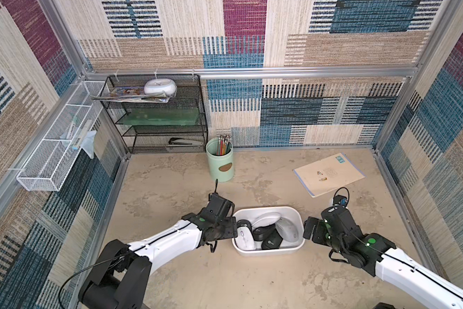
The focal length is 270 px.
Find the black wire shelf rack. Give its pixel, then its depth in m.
(159, 113), 1.096 m
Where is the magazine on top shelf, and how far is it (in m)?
(118, 93), 0.929 m
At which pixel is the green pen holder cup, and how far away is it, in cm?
(220, 152), 103.3 cm
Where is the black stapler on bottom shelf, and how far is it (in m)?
(174, 141), 1.117 m
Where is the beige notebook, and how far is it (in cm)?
(320, 177), 112.2 cm
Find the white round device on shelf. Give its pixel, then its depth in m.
(157, 87), 0.912 m
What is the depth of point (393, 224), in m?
0.992
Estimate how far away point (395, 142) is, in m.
1.145
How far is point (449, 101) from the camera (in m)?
0.840
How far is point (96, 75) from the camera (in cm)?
93.9
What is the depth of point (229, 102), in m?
1.081
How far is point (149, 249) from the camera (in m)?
0.499
